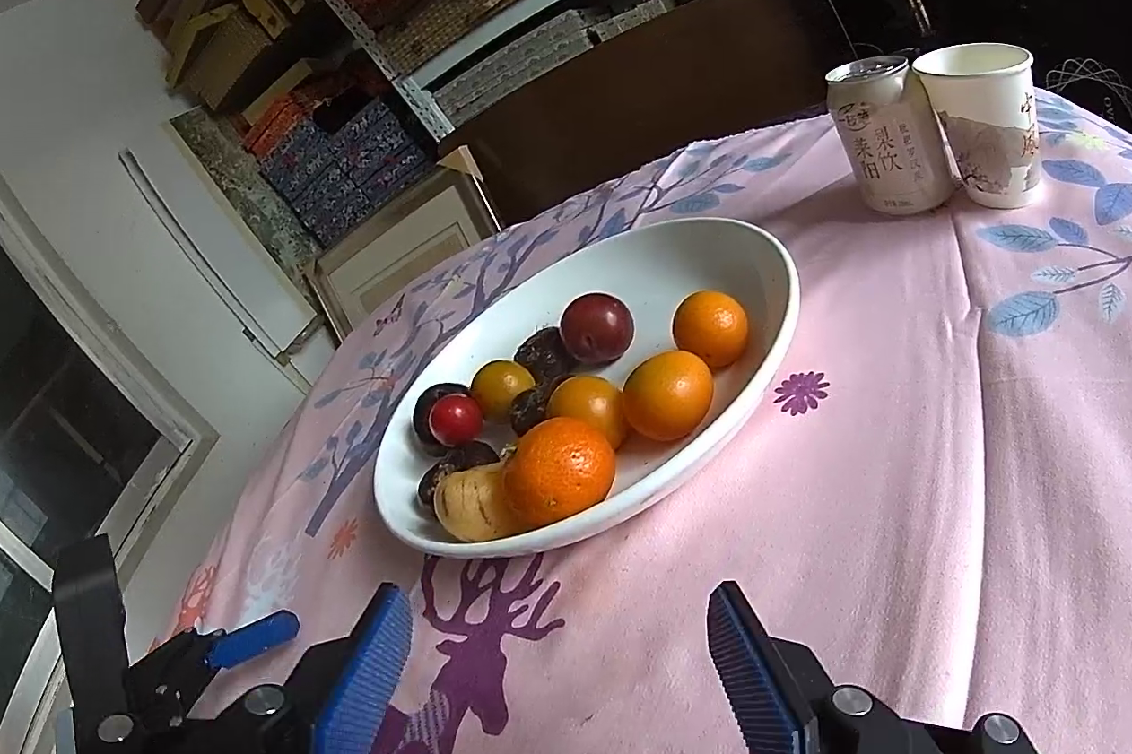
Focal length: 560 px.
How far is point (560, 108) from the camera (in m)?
1.019
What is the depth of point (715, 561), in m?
0.195
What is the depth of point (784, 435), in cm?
21.3
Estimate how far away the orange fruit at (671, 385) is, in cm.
23.2
